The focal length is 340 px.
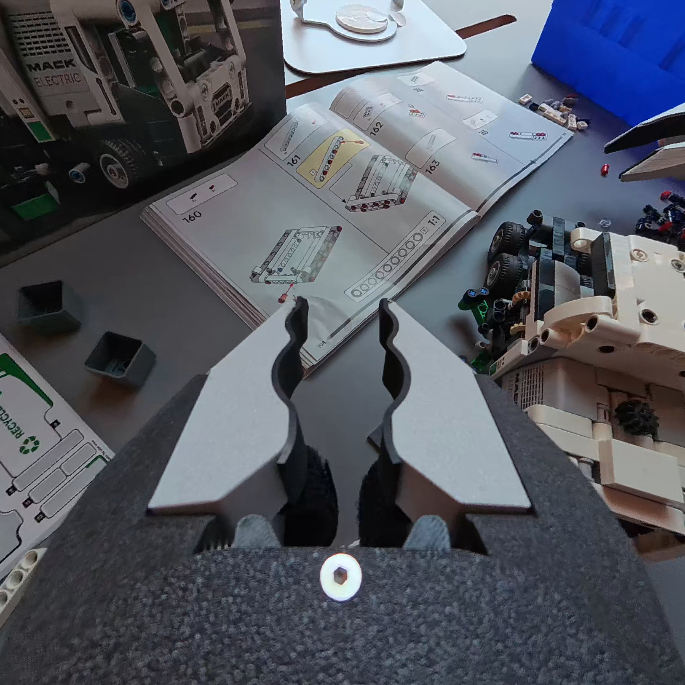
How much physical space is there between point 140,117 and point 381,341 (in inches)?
8.74

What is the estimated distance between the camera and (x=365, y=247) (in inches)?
9.86

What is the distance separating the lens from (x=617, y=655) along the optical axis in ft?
0.139

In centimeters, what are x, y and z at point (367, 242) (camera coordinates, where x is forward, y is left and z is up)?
(25.1, -1.9, 7.4)

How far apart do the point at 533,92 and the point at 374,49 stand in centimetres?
18.7

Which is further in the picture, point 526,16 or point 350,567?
point 526,16

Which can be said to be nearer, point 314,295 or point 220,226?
point 314,295

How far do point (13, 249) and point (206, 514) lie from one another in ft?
0.858

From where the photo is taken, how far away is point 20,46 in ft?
0.541

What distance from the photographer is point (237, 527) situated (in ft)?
0.211

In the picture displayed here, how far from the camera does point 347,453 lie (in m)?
0.191

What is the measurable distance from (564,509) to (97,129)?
28.8 cm

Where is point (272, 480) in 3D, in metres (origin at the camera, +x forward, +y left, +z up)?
(0.069, 0.014, -0.028)

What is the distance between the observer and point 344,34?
0.384m

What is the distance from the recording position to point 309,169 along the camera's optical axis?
27.2cm

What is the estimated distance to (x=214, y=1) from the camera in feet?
0.677

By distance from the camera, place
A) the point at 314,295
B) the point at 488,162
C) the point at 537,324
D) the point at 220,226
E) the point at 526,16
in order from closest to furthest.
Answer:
1. the point at 537,324
2. the point at 314,295
3. the point at 220,226
4. the point at 488,162
5. the point at 526,16
